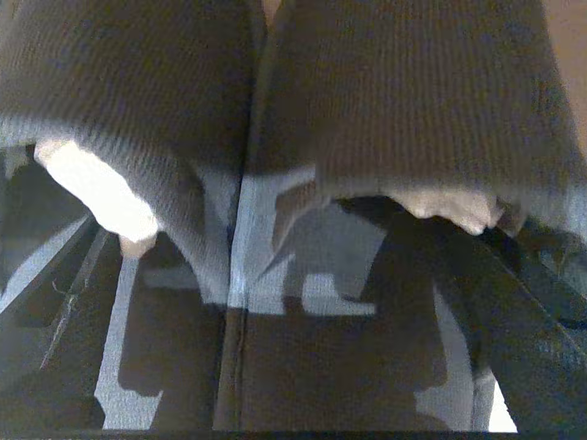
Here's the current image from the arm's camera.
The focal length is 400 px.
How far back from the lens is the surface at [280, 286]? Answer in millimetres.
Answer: It's roughly 130 mm from the lens.
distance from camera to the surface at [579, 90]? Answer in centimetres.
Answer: Approximately 14.7 cm.
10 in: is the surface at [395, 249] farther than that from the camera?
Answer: No.
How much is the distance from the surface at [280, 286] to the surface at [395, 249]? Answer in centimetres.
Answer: They're about 4.0 cm apart.
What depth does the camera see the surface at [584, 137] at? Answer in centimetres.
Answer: It's roughly 14.5 cm from the lens.
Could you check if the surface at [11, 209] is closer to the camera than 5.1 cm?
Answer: No.
